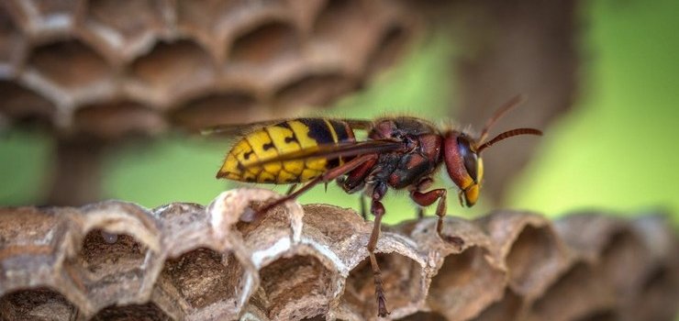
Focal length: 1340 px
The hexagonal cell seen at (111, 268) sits 11.7cm from the camera.
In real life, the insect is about 3.2cm long.
